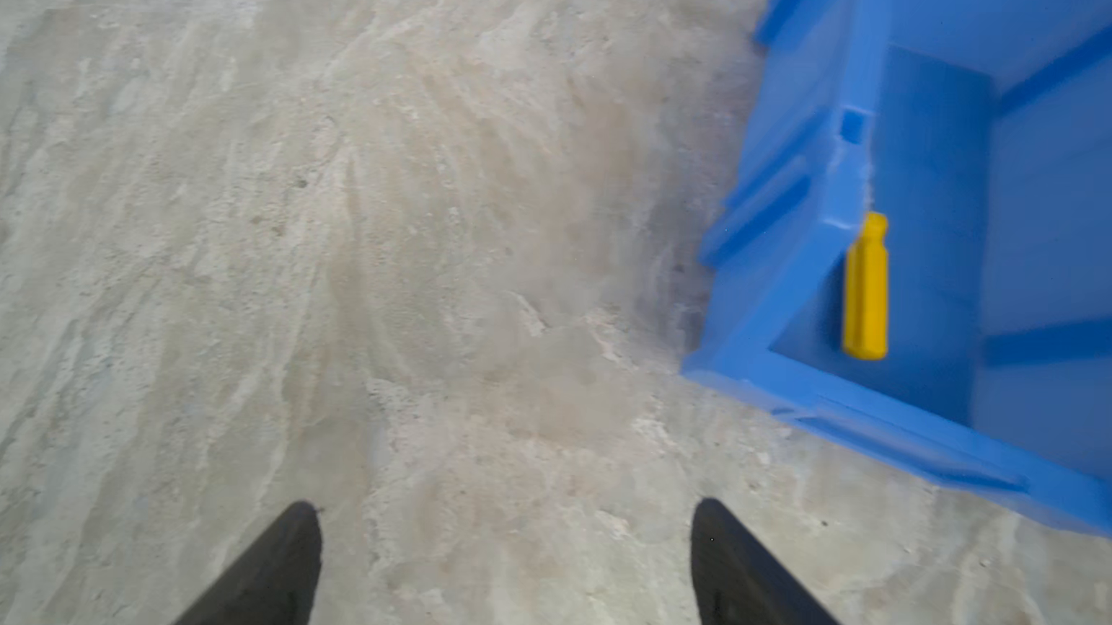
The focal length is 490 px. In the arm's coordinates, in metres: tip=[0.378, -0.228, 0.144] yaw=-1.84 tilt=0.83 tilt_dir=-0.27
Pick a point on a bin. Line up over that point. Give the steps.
Bin: at (799, 223)
Spot straight below the gripper: (506, 477)
Gap right in the picture: about 0.092 m
Gap up in the picture: about 0.072 m
Picture right, in the arm's axes = (cos(yaw), sin(yaw)) = (cos(-1.84), sin(-1.84)) = (-0.266, -0.964)
Picture up, in the arm's axes = (-sin(yaw), cos(yaw)) = (0.964, -0.266)
Move = gap right * picture right + gap up * picture up = 0.092 * (-0.266, -0.964) + 0.072 * (0.964, -0.266) = (0.045, -0.108) m
New position = tip + move = (0.378, -0.228) + (0.045, -0.108) = (0.423, -0.336) m
Length of the move = sqrt(0.045^2 + (-0.108)^2) = 0.117 m
Lined up already (within 0.02 m)? 0.117 >= 0.02, so no
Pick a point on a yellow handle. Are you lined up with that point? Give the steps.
Yellow handle: at (865, 292)
Spot straight below the gripper: (506, 477)
Gap right in the picture: about 0.166 m
Gap up in the picture: about 0.072 m
Picture right, in the arm's axes = (cos(yaw), sin(yaw)) = (cos(-1.84), sin(-1.84)) = (-0.266, -0.964)
Picture up, in the arm's axes = (-sin(yaw), cos(yaw)) = (0.964, -0.266)
Move = gap right * picture right + gap up * picture up = 0.166 * (-0.266, -0.964) + 0.072 * (0.964, -0.266) = (0.025, -0.179) m
New position = tip + move = (0.378, -0.228) + (0.025, -0.179) = (0.403, -0.407) m
Length of the move = sqrt(0.025^2 + (-0.179)^2) = 0.181 m
Lined up (within 0.02 m)? 0.181 >= 0.02, so no
